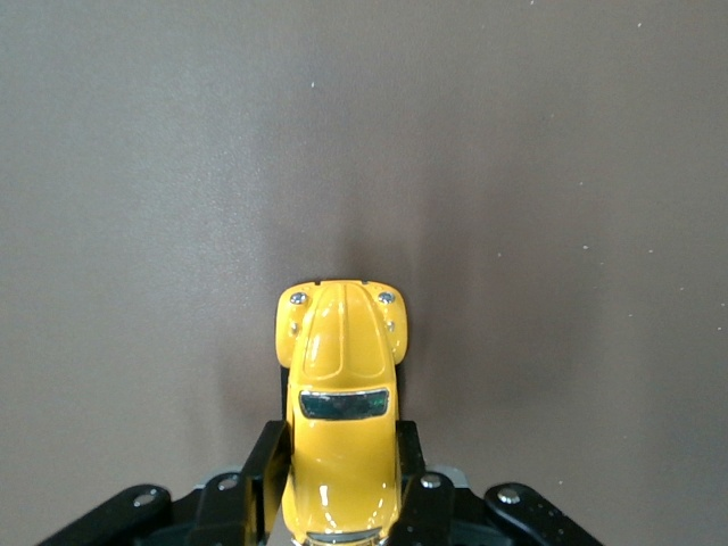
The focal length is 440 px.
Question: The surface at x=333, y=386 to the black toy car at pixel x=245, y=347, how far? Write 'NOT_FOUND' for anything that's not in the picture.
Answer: NOT_FOUND

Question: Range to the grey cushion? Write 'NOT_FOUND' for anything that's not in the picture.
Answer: NOT_FOUND

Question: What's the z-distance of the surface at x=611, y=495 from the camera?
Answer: approx. 0.191 metres

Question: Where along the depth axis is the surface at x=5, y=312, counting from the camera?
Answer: approx. 0.163 metres

